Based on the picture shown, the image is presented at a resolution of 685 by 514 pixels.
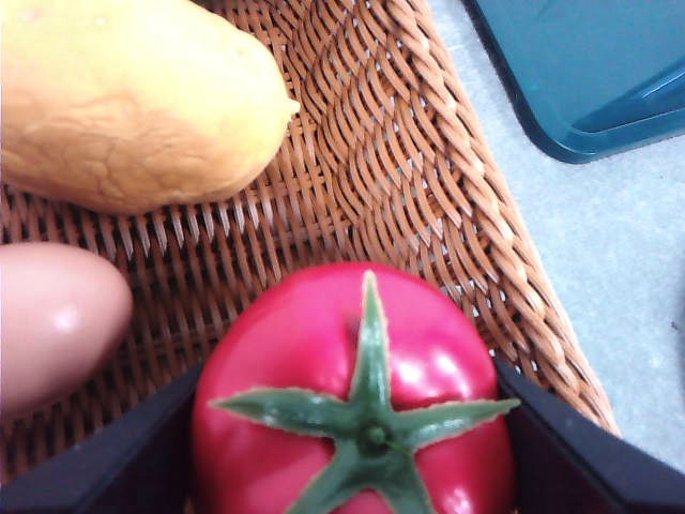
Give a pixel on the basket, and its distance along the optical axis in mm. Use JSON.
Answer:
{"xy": [428, 161], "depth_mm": 150}

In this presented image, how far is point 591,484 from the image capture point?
0.251ft

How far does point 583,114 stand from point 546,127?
0.025 m

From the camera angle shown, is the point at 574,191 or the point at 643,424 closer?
the point at 643,424

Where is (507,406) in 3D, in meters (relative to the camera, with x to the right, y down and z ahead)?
(0.031, 0.029, 0.095)

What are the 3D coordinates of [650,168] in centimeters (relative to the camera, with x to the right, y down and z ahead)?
(14.3, -4.3, 23.4)

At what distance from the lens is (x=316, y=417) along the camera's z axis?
83mm

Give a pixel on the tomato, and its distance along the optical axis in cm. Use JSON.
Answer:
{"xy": [353, 365], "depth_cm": 8.9}

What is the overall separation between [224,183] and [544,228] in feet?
0.458

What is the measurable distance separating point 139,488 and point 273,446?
2.5cm

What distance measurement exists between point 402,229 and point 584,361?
66mm

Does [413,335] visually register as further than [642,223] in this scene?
No

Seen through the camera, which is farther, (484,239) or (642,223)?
(642,223)

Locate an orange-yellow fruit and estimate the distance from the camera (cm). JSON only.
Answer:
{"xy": [130, 96], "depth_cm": 12.1}

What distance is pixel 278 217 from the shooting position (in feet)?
0.591

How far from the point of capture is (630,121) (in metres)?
0.233

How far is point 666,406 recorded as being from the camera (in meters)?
0.198

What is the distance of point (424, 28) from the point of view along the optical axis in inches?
5.89

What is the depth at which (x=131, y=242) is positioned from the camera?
0.538ft

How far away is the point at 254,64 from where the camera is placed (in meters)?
0.141
